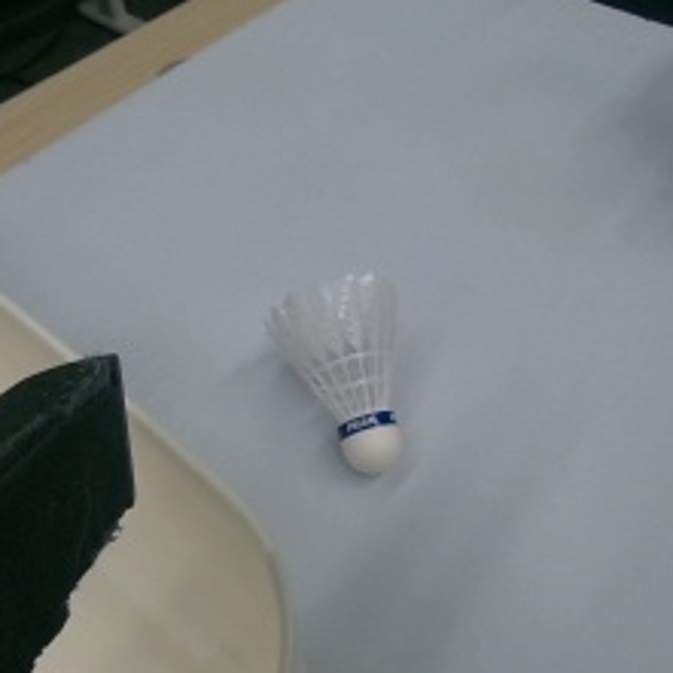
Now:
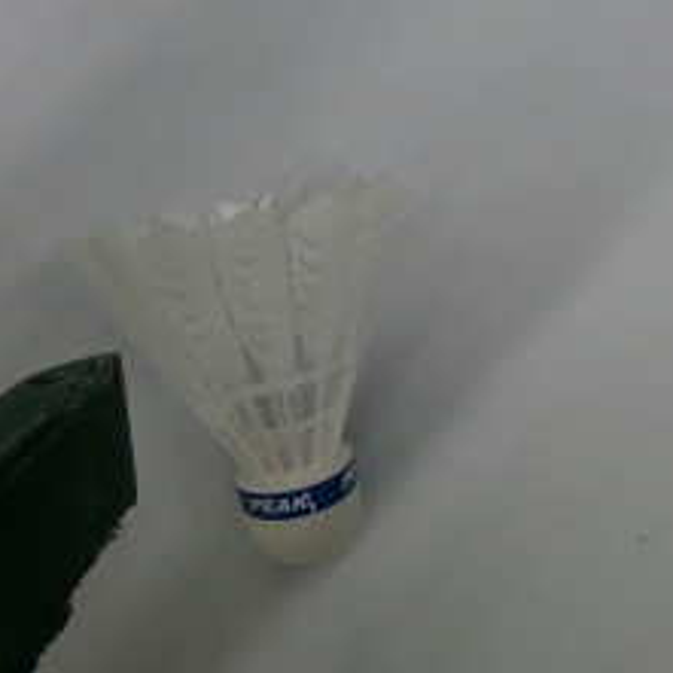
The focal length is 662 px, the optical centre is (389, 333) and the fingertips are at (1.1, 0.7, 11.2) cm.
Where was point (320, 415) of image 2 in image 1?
[370, 381]
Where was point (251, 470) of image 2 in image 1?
[339, 413]
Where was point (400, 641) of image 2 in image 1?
[432, 532]
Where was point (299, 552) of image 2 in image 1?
[366, 462]
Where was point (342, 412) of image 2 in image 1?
[387, 381]
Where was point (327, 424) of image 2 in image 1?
[374, 390]
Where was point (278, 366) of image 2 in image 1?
[338, 350]
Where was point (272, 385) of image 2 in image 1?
[337, 360]
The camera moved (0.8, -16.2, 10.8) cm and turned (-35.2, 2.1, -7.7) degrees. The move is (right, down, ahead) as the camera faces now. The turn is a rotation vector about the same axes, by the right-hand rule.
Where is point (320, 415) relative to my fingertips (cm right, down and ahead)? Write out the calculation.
In image 1: (370, 381)
Lens distortion: small
Without the rotation = (370, 381) rotated by (35.2, -2.1, 7.7) degrees = (364, -70)
Shift in y = -70 - 415 = -485 px
Pixels from centre = -70 - 333 = -403 px
Depth = (focal length * move down - pixels from centre * move ahead) / shift = (662 * (-16.2) - (-403) * 10.8) / (-485) = (-10724.4 - (-4352.4)) / (-485) = -6372 / (-485) = 13.1 cm
Right of the camera = (x - centre x) * depth / focal length = (320 - 389) * 13.1 / 662 = -1.4 cm
Down from the camera = (y - centre y) * depth / focal length = (415 - 333) * 13.1 / 662 = 1.6 cm
Offset = (right, down, depth) - fingertips = (-1.4, 1.6, 13.1) - (1.1, 0.7, 11.2) = (-2.5, 0.9, 1.9) cm
Between the fingers? maybe
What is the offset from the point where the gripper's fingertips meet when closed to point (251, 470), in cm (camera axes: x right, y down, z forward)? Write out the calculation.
In image 1: (339, 413)
Lens distortion: small
Without the rotation = (339, 413) rotated by (35.2, -2.1, 7.7) degrees = (325, -34)
Shift in y = -34 - 470 = -504 px
Pixels from centre = -34 - 333 = -367 px
Depth = (focal length * move down - pixels from centre * move ahead) / shift = (662 * (-16.2) - (-367) * 10.8) / (-504) = (-10724.4 - (-3963.6)) / (-504) = -6760.8 / (-504) = 13.4 cm
Right of the camera = (x - centre x) * depth / focal length = (251 - 389) * 13.4 / 662 = -2.8 cm
Down from the camera = (y - centre y) * depth / focal length = (470 - 333) * 13.4 / 662 = 2.8 cm
Offset = (right, down, depth) - fingertips = (-2.8, 2.8, 13.4) - (1.1, 0.7, 11.2) = (-3.9, 2.1, 2.2) cm
Between the fingers? no
